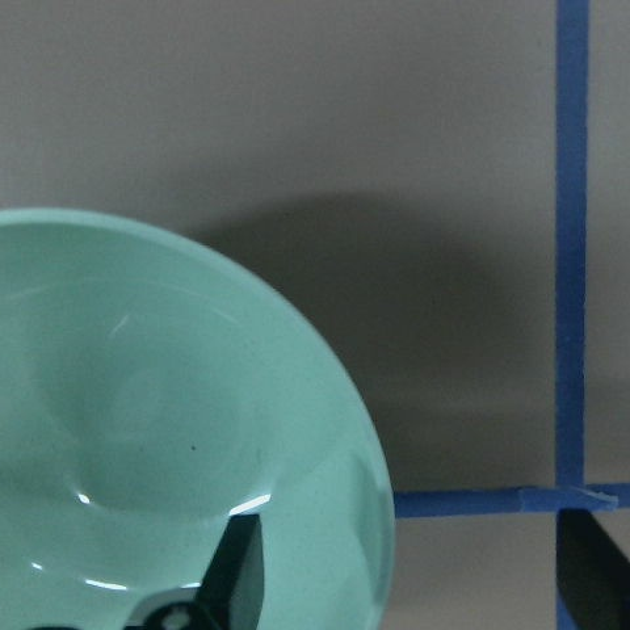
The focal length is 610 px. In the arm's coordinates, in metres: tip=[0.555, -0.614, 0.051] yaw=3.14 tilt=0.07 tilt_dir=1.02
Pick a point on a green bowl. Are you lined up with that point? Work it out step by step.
Green bowl: pixel (134, 432)
Going straight down, the gripper lands at: (402, 457)
Gap right in the image ≈ -0.088 m
Gap up in the image ≈ 0.014 m
Image right, in the arm's axes = (cos(yaw), sin(yaw)) = (cos(3.14), sin(3.14)) = (-1.000, 0.002)
Image up, in the arm's axes = (-sin(yaw), cos(yaw)) = (-0.002, -1.000)
Move = gap right × image right + gap up × image up = -0.088 × (-1.000, 0.002) + 0.014 × (-0.002, -1.000) = (0.088, -0.014) m
Goal = tip + move = (0.555, -0.614) + (0.088, -0.014) = (0.643, -0.628) m
Length of the move = √(0.088² + (-0.014)²) = 0.089 m
Lined up (within 0.02 m)? 0.089 ≥ 0.02, so no
